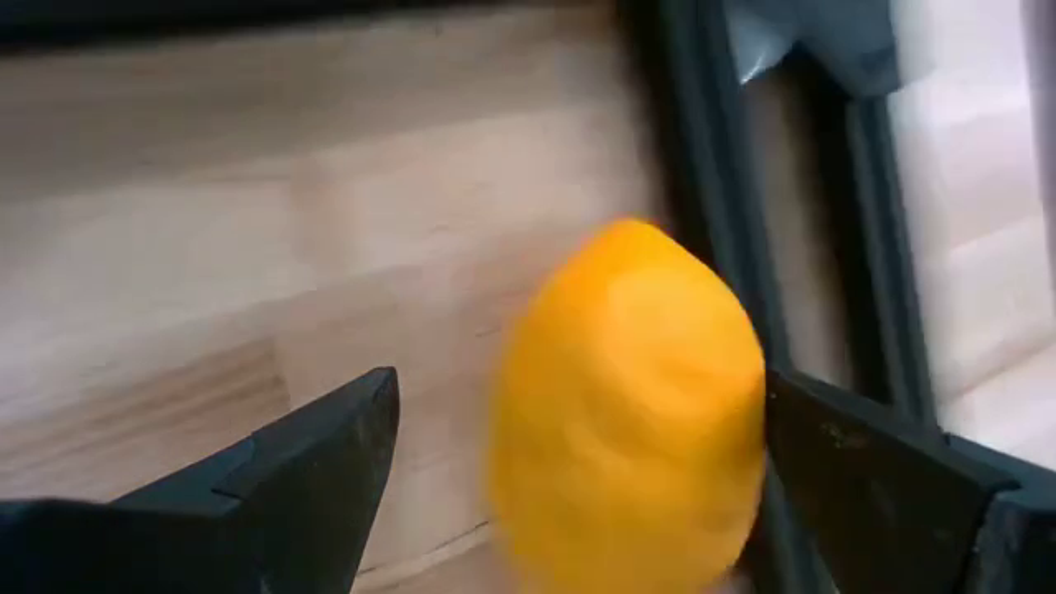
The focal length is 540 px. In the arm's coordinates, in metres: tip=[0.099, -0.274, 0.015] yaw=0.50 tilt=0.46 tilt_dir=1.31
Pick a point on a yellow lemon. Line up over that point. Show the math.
Yellow lemon: at (627, 411)
Where the gripper would land: (590, 389)
Gap right in the picture ≈ 0.000 m
Gap up in the picture ≈ -0.001 m
Picture right, in the arm's axes = (cos(yaw), sin(yaw)) = (cos(0.50), sin(0.50)) = (0.878, 0.479)
Picture up, in the arm's axes = (-sin(yaw), cos(yaw)) = (-0.479, 0.878)
Move = gap right · picture right + gap up · picture up = 0.000 · (0.878, 0.479) + (-0.001) · (-0.479, 0.878) = (0.000, -0.001) m
Target = tip + move = (0.099, -0.274) + (0.000, -0.001) = (0.099, -0.275) m
Length of the move = √(0.000² + (-0.001)²) = 0.001 m
Lined up before moving (within 0.02 m)? 0.001 < 0.02, so yes
